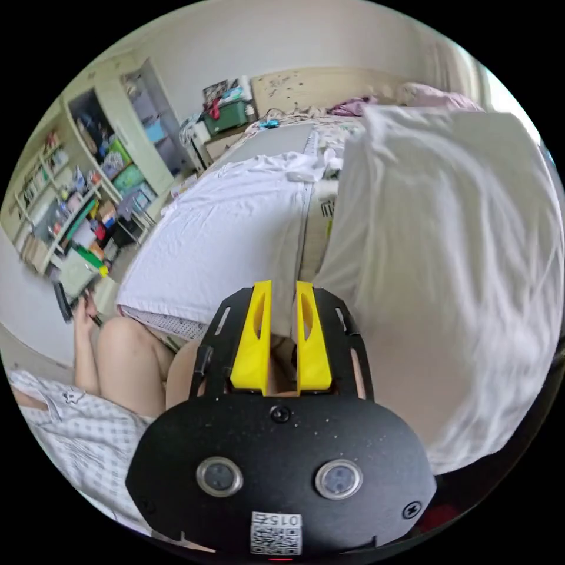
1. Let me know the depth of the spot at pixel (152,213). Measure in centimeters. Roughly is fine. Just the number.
160
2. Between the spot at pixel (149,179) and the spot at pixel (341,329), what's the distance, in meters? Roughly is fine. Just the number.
2.57
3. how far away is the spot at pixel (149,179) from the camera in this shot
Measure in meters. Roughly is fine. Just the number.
1.43
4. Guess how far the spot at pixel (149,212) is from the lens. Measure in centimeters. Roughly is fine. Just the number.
156
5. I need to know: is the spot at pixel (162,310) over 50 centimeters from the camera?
no
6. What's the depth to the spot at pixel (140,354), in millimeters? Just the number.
258
